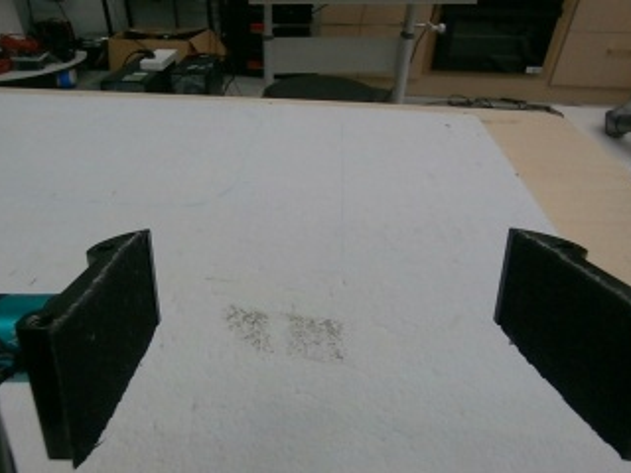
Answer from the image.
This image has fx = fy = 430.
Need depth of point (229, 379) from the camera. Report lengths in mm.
I'd say 160 mm.
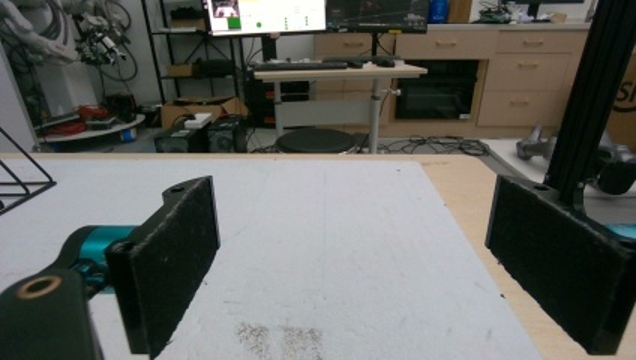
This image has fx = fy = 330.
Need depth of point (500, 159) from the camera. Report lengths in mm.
I'd say 2164 mm.
